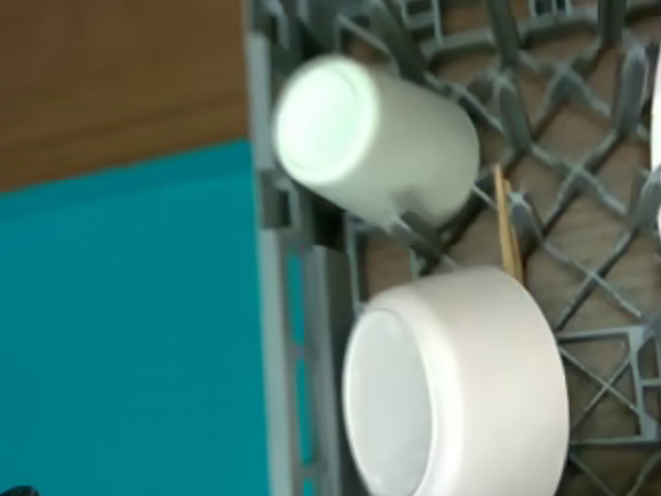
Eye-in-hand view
Input: narrower than 1 inch, the white cup? Yes or no?
Output: no
Input: nearer the camera? the large teal tray or the chopstick
Output: chopstick
Input: What's the depth to the grey dish rack? Give it in inches. Leave out the unit.
Output: 11.8
